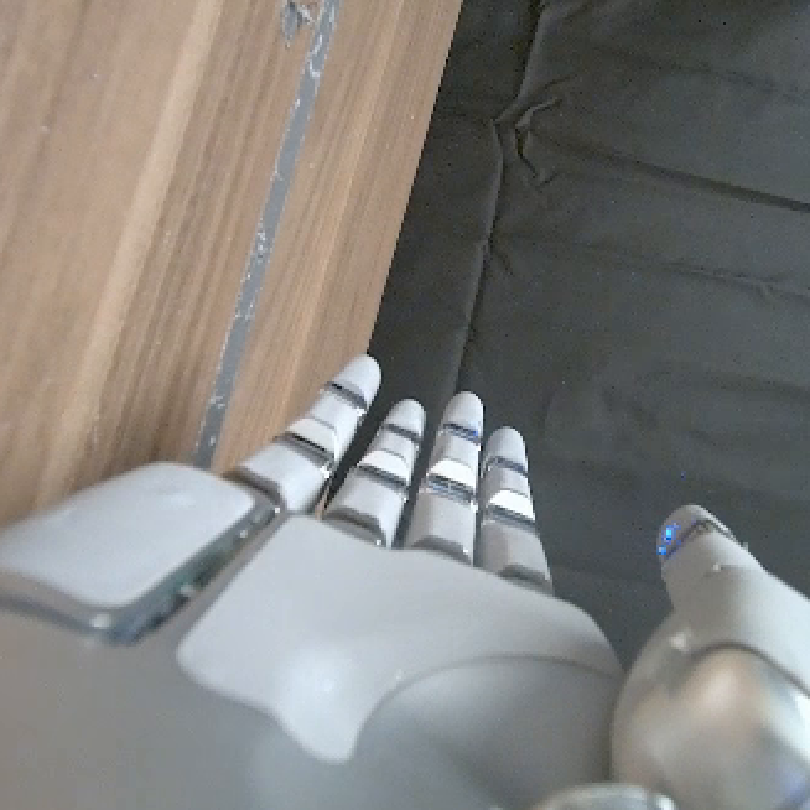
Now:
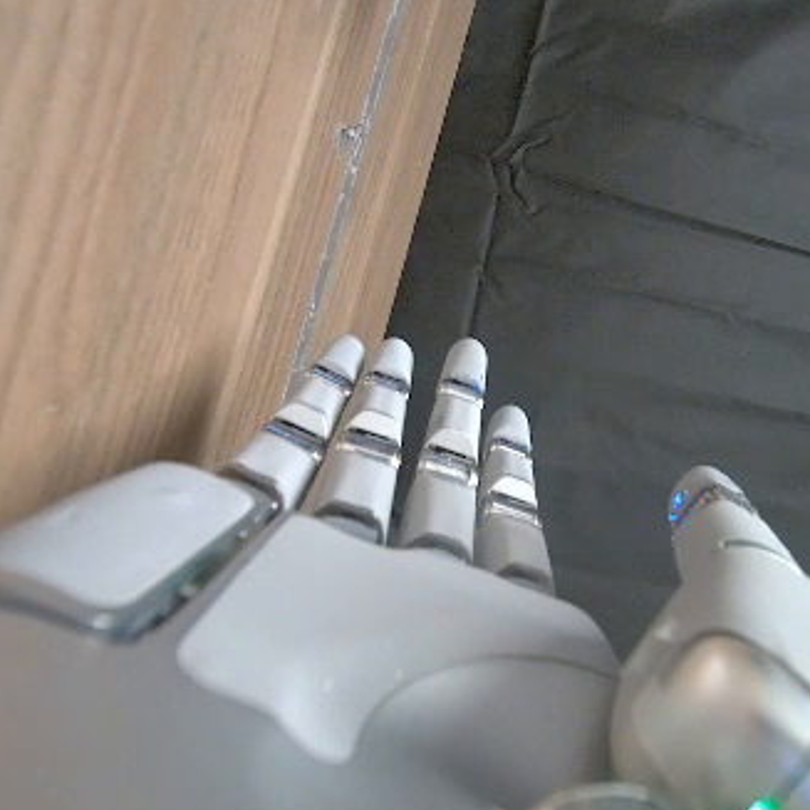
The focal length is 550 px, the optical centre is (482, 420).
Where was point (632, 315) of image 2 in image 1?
[655, 291]
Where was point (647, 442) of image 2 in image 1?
[674, 432]
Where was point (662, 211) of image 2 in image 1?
[687, 175]
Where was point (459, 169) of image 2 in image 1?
[461, 136]
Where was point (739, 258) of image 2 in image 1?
[775, 225]
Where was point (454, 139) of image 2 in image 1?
[456, 104]
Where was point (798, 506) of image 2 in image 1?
out of view
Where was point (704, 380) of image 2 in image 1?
[738, 361]
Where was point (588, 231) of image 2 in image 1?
[604, 199]
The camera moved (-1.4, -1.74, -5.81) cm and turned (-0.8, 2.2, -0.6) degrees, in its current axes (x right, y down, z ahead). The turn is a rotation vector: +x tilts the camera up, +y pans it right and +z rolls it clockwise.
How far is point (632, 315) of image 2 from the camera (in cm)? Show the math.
In image 1: (655, 291)
Lens distortion: small, but non-square pixels can throw off triangulation
Estimated depth: about 61.0 cm
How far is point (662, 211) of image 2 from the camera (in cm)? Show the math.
In image 1: (687, 175)
Lens distortion: small, but non-square pixels can throw off triangulation
Estimated depth: about 61.6 cm
